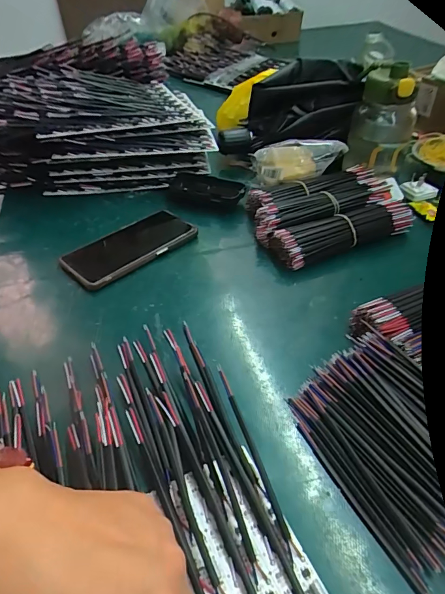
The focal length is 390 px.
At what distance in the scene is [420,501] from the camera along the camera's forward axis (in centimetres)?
26.2

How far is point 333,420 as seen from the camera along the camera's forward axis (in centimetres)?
31.4

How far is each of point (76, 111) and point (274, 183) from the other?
29.2 centimetres

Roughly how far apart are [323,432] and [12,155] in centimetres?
55.7

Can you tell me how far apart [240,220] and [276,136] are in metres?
0.139

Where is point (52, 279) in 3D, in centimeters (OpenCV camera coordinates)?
(-19.9, -2.1, 45.7)

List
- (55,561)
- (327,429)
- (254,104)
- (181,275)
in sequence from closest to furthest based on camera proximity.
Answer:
(55,561), (327,429), (181,275), (254,104)

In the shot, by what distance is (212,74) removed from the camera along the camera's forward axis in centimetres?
93.4

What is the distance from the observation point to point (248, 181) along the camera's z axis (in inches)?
23.79

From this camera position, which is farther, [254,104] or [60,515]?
[254,104]

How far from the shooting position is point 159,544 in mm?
193

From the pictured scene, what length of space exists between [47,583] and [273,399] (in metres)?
0.213

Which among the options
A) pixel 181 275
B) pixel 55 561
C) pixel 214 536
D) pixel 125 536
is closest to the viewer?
pixel 55 561

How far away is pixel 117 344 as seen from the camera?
376mm

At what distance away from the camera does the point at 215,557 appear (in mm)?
251

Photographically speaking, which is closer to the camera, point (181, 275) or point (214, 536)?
point (214, 536)

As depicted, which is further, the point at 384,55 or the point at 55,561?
the point at 384,55

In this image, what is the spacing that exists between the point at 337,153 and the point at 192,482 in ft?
1.493

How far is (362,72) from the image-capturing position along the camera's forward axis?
1.846ft

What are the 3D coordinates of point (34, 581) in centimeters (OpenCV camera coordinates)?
(-7.8, 11.8, 16.2)

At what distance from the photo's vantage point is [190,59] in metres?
1.037

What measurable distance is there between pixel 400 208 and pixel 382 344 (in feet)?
0.721

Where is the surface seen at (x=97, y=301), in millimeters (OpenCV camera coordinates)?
(-136, 5, 427)
